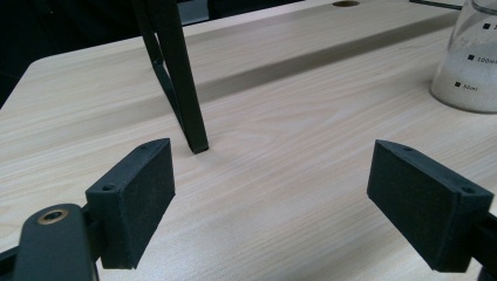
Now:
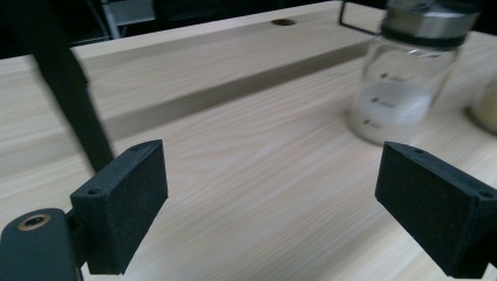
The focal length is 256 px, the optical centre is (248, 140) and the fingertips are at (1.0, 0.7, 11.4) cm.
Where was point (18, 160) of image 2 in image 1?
[112, 120]
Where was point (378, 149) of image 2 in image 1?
[470, 115]
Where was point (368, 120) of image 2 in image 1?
[460, 82]
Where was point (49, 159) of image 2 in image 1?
[137, 119]
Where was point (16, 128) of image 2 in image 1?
[110, 96]
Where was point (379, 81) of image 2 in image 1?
[472, 44]
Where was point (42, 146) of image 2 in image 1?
[130, 110]
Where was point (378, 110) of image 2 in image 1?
[472, 70]
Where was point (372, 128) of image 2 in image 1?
[466, 90]
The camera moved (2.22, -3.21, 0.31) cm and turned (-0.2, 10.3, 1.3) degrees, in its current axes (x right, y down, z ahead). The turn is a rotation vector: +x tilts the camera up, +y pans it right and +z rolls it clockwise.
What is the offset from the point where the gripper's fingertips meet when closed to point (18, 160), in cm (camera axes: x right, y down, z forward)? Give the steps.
In image 1: (112, 120)
Lens distortion: small
With the camera's turn undone = (112, 120) rotated by (0.2, -10.3, -1.3) degrees = (45, 121)
Parallax in y = 121 − 160 = -39 px
Pixels from centre = 121 − 140 = -19 px
Depth = (focal length × move down − pixels from centre × move ahead) ÷ parallax = (256 × (-3.21) − (-19) × 0.31) ÷ (-39) = (-821.76 − (-5.89)) ÷ (-39) = -815.87 ÷ (-39) = 20.9 cm
Right of the camera ≈ -19.1 cm
Down from the camera ≈ 1.7 cm
From the fingertips = (right, down, depth) − fingertips = (-19.1, 1.7, 20.9) − (1.0, 0.7, 11.4) = (-20.1, 1.0, 9.5) cm
Would the fingertips close on that exact spot? no
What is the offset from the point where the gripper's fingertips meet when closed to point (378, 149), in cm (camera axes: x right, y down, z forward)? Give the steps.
In image 1: (470, 115)
Lens distortion: small
With the camera's turn undone = (470, 115) rotated by (0.2, -10.3, -1.3) degrees = (399, 113)
Parallax in y = 113 − 149 = -36 px
Pixels from centre = 113 − 140 = -27 px
Depth = (focal length × move down − pixels from centre × move ahead) ÷ parallax = (256 × (-3.21) − (-27) × 0.31) ÷ (-36) = (-821.76 − (-8.37)) ÷ (-36) = -813.39 ÷ (-36) = 22.6 cm
Right of the camera = (x − centre x) × depth ÷ focal length = (378 − 248) × 22.6 ÷ 256 = 11.5 cm
Down from the camera = (y − centre y) × depth ÷ focal length = (149 − 140) × 22.6 ÷ 256 = 0.8 cm
From the fingertips = (right, down, depth) − fingertips = (11.5, 0.8, 22.6) − (1.0, 0.7, 11.4) = (10.5, 0.1, 11.2) cm
Would the fingertips close on that exact spot? no
